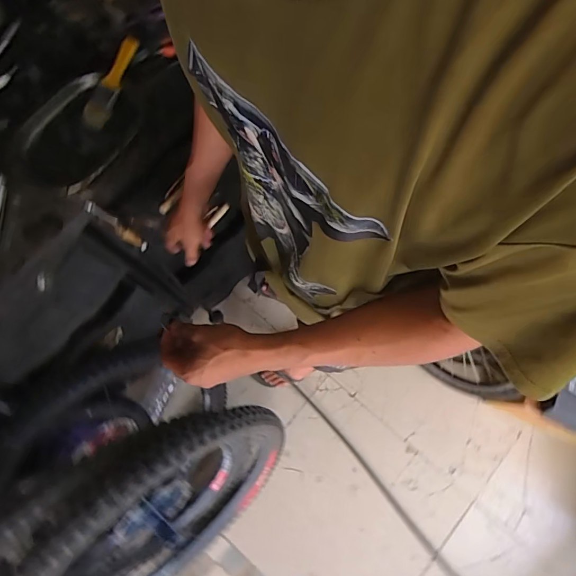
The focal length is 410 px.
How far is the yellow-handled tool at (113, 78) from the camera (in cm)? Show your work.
Opposite edges: (134, 37), (89, 127)
Physical span parallel to the image plane ≈ 16.0 cm
Apparent span = √((134 - 89)² + (127 - 37)²) = 101 px
Distance from the camera = focal length · physical span / apparent span = 410 · 16.0 / 101 = 65.0 cm
